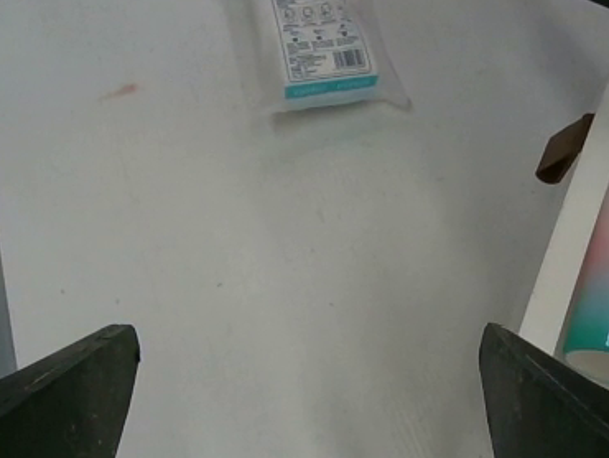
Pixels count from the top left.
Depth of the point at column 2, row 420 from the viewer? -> 9.2 cm.
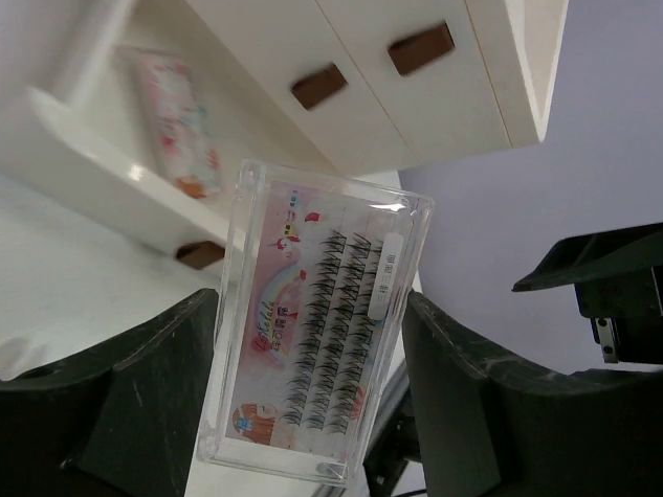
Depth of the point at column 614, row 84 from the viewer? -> 59.7 cm.
